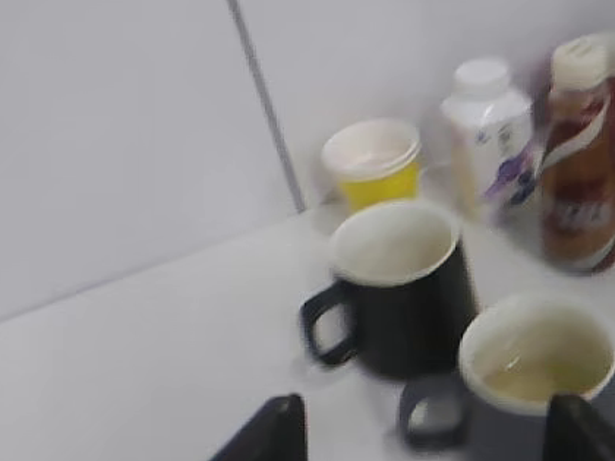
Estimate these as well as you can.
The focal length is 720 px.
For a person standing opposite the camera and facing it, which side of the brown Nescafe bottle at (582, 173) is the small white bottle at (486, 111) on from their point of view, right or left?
right
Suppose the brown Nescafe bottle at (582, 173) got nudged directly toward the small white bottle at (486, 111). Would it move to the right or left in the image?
left
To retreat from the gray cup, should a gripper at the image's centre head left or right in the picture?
left
